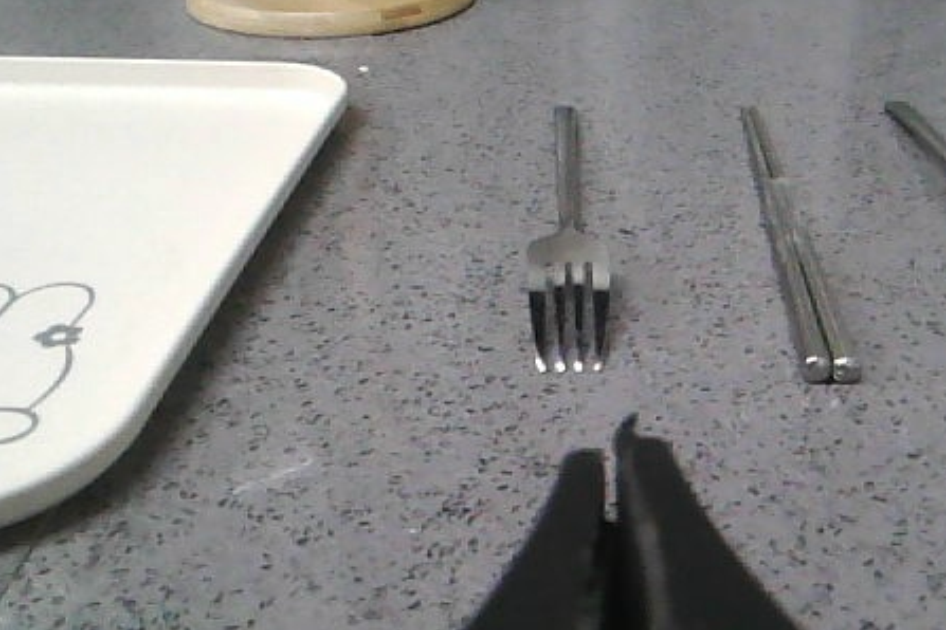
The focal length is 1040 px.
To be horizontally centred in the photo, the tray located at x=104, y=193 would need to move right.
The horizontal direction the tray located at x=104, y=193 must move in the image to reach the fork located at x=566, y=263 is right.
